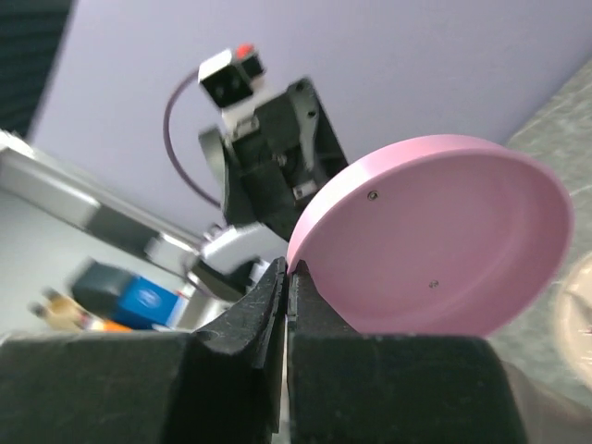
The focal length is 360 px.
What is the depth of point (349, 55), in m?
0.718
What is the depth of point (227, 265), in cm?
60.2
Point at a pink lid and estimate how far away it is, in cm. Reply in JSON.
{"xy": [438, 235], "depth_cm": 15.5}
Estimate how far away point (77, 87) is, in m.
0.785
